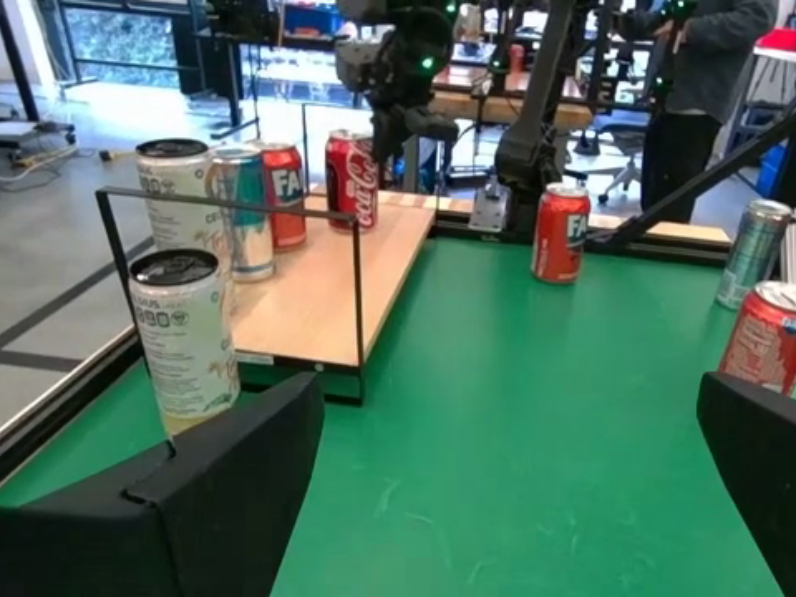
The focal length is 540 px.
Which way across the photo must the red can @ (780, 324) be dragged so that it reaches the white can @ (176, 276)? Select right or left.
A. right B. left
B. left
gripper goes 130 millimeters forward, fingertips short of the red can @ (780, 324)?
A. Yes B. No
A. Yes
